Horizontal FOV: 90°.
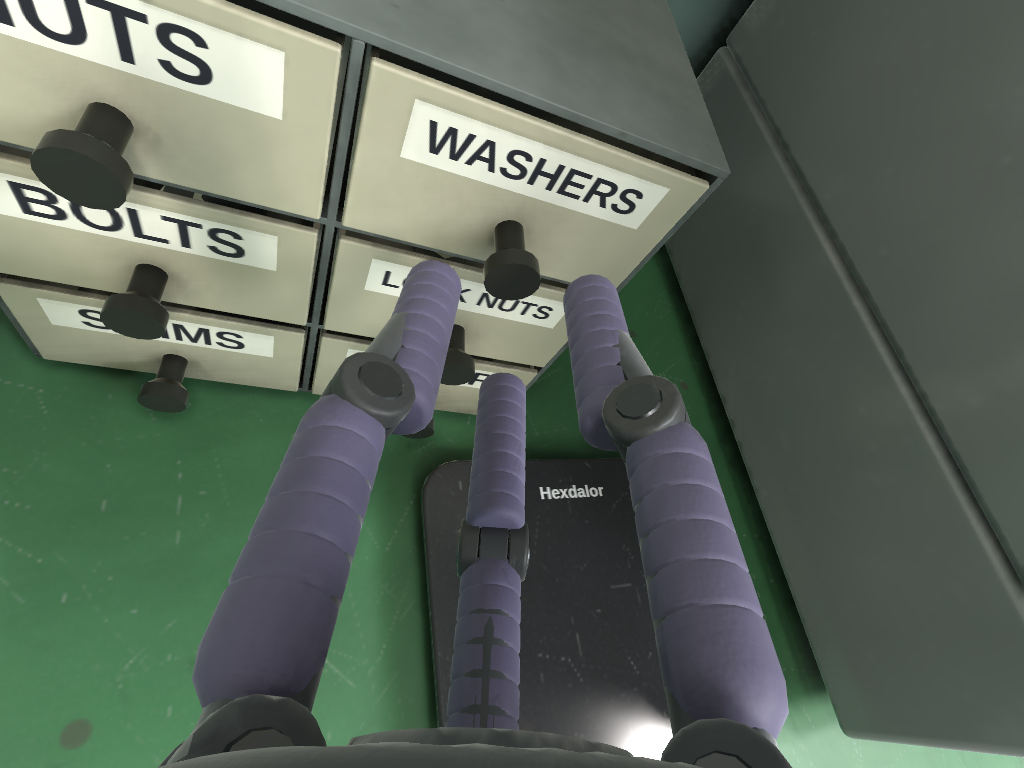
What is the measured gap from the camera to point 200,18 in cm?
11.1

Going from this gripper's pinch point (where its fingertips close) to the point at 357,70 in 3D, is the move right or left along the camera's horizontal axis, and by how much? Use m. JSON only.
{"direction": "left", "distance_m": 0.037}

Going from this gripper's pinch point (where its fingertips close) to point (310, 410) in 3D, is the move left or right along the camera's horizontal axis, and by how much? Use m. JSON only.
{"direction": "left", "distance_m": 0.031}

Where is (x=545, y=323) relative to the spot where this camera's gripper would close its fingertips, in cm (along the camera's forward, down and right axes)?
(8.9, -1.8, 1.5)

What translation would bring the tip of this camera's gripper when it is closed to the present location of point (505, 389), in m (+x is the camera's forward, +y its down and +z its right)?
(0.014, 0.009, -0.001)

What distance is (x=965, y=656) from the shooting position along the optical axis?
0.23 meters

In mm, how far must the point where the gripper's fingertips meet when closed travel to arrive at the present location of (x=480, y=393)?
23

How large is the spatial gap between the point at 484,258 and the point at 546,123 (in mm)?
54

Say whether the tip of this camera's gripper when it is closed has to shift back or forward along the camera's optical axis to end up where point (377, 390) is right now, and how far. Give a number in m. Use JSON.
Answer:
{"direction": "back", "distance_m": 0.046}

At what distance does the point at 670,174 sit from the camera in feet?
0.51

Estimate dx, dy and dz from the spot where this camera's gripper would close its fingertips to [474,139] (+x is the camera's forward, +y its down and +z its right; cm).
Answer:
(1.0, -5.9, -0.9)

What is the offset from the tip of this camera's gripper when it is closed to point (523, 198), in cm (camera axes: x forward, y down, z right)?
(2.9, -5.0, 0.5)

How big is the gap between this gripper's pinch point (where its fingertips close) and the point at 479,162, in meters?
0.06

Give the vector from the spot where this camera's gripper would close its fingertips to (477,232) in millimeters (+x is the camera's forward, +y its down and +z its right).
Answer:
(41, -43, -10)

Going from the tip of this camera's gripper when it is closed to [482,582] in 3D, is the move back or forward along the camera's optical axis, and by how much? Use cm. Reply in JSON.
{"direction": "back", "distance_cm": 1.9}

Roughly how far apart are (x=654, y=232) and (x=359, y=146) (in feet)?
0.32

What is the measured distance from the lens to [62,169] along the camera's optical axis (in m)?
0.12

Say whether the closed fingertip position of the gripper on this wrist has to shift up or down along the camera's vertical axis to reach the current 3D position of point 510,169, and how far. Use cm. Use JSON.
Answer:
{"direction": "up", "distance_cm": 5.5}

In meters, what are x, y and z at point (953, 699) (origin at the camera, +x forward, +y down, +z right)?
(0.237, 0.146, 0.205)
